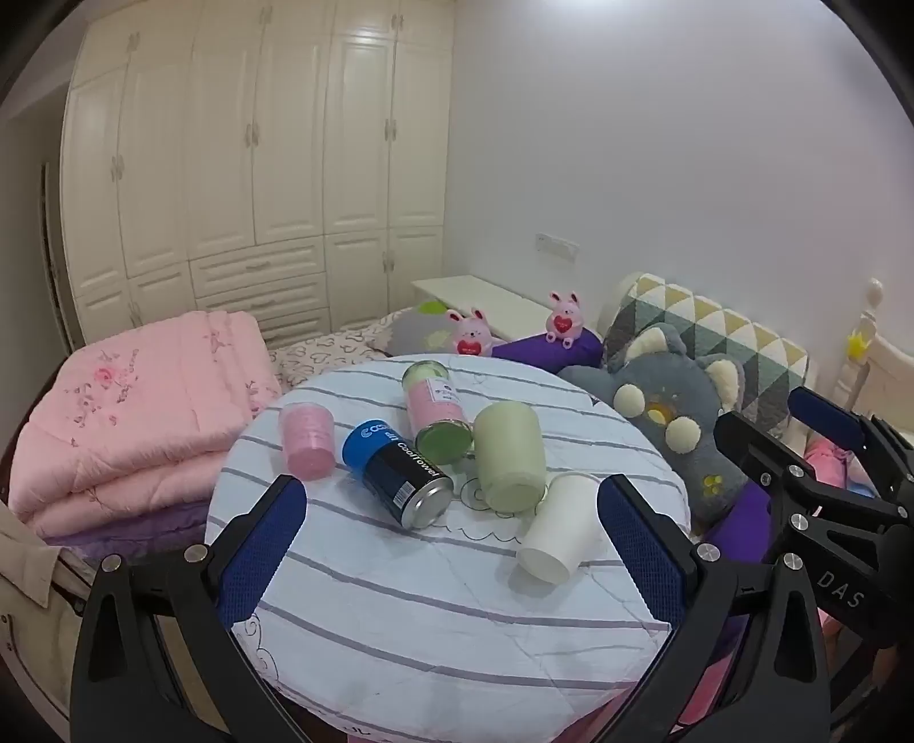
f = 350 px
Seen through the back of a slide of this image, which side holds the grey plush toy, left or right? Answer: left
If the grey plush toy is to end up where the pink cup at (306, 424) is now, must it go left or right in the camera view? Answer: left
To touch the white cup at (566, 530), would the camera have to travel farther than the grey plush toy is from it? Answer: no
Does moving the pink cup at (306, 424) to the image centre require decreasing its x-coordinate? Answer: no
